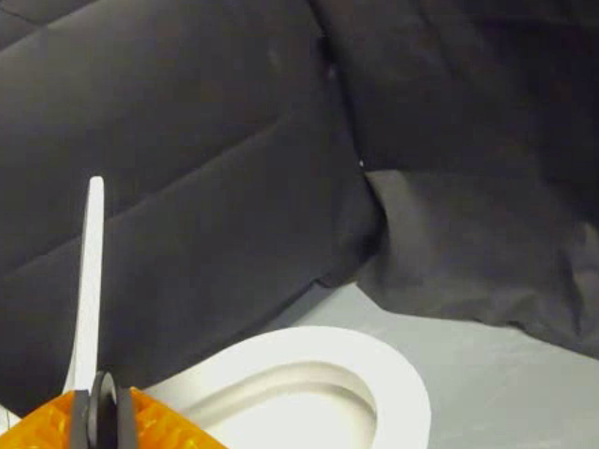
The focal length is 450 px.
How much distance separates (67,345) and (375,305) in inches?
29.31

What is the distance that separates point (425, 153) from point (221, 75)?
1.534 ft

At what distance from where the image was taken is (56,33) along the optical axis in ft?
1.89

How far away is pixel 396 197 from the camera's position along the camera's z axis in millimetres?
1071

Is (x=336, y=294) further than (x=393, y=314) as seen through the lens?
Yes

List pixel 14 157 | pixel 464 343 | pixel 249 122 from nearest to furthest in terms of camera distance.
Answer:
pixel 14 157 < pixel 249 122 < pixel 464 343

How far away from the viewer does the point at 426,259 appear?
108.9cm

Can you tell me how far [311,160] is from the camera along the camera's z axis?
3.043 ft

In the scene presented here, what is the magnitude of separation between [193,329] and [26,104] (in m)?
0.61

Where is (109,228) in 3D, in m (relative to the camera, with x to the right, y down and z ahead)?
(-0.327, 0.009, 0.727)

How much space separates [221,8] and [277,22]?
0.392 ft

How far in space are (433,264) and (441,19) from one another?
0.63 meters

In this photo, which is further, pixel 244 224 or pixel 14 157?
pixel 244 224

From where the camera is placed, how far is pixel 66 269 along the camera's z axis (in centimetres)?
71.1

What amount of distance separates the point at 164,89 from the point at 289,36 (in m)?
0.29

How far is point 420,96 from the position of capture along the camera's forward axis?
2.792 ft

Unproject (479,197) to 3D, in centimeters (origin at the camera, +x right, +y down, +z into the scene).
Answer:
(39.9, -6.1, 91.1)

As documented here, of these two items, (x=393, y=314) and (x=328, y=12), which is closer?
(x=328, y=12)

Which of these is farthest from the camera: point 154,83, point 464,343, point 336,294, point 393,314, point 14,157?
point 336,294

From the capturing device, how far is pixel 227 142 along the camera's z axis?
0.80m

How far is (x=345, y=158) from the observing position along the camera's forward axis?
100.6cm

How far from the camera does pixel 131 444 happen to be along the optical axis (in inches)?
3.90

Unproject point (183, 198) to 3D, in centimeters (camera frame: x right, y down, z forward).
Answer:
(-20.7, -5.4, 78.4)
